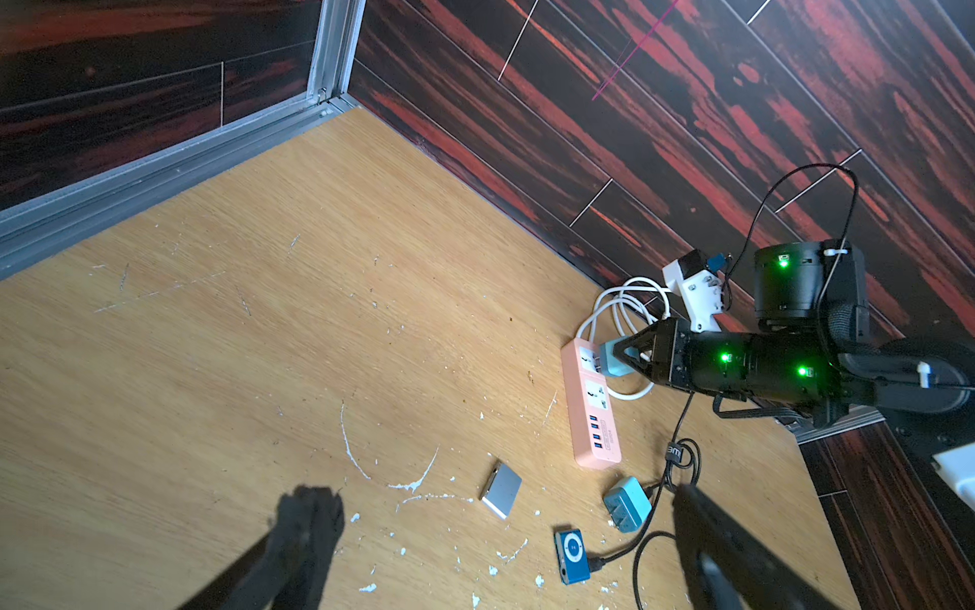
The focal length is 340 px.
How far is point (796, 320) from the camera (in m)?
0.264
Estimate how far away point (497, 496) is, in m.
0.326
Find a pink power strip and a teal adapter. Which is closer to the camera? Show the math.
Pink power strip: at (593, 406), depth ≈ 42.9 cm
Teal adapter: at (628, 504), depth ≈ 38.2 cm
Depths: 38.2 < 42.9
Closer to the camera: teal adapter
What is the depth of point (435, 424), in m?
0.343
